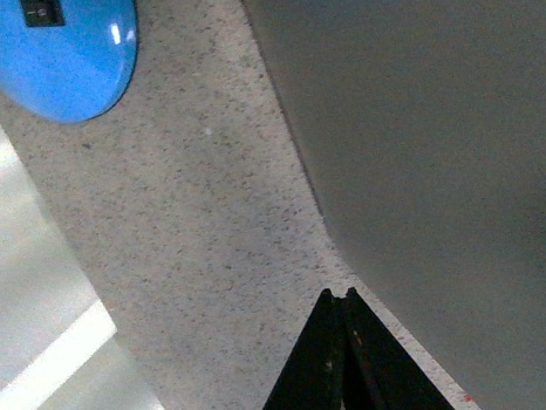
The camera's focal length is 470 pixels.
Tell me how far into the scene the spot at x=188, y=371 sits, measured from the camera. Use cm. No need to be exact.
39 cm.
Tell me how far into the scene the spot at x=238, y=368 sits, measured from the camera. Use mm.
360 mm.
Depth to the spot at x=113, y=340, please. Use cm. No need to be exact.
41 cm.
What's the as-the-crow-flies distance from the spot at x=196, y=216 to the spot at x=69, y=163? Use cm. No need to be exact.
11 cm.
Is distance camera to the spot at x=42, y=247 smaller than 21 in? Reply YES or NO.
YES.
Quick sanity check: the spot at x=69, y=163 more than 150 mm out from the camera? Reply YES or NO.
YES.
